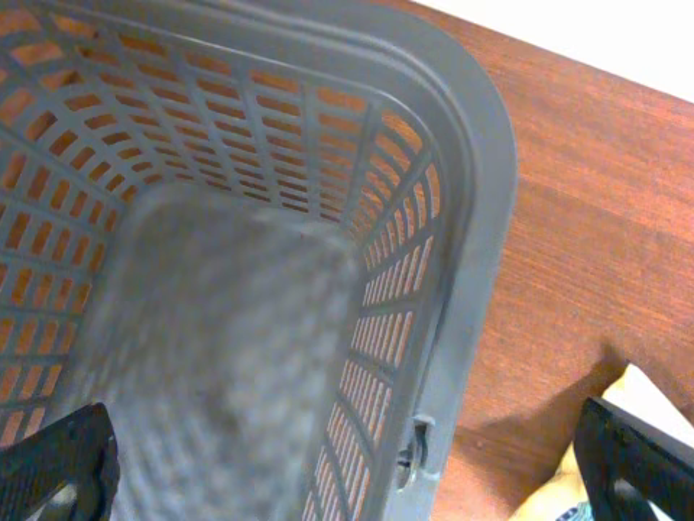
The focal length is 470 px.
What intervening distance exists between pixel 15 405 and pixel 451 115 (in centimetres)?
38.6

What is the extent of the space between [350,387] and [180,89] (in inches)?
9.01

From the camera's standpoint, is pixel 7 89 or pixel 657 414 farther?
pixel 657 414

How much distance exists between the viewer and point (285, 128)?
30.2cm

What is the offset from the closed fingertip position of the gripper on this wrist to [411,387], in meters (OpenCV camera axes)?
(0.024, 0.013, 0.078)

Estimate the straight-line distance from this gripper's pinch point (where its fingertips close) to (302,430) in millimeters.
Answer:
335

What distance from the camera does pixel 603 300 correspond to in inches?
18.14

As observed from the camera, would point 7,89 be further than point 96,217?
No

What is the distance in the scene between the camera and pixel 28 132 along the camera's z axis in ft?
1.06

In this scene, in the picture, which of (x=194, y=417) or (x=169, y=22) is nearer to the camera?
(x=169, y=22)

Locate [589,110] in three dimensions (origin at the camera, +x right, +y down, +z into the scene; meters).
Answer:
(0.257, -0.159, 0.494)

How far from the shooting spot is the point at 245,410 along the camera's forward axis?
1.348 ft

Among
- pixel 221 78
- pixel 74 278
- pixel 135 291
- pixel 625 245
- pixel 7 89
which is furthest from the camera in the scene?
pixel 625 245

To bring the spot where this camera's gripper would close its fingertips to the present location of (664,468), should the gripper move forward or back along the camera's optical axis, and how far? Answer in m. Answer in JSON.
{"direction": "back", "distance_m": 0.025}

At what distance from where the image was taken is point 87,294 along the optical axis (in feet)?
1.36

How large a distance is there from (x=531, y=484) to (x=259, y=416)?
25.8 cm

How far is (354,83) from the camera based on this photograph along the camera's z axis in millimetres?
209

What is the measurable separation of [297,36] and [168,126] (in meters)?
0.16

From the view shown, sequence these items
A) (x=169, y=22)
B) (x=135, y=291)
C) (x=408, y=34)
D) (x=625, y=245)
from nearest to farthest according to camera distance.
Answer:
(x=408, y=34), (x=169, y=22), (x=135, y=291), (x=625, y=245)

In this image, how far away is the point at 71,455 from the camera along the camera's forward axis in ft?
0.27

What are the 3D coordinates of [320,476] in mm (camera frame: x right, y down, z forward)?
(-21, 173, 374)

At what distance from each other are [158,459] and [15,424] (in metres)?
0.12

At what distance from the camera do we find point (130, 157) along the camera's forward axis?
1.268 feet

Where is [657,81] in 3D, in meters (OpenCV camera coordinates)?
(0.330, -0.190, 0.493)

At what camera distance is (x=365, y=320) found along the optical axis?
1.217 ft

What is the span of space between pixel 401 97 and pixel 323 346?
0.27 metres

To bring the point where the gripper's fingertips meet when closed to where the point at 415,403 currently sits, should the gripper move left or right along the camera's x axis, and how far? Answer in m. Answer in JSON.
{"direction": "right", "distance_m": 0.025}
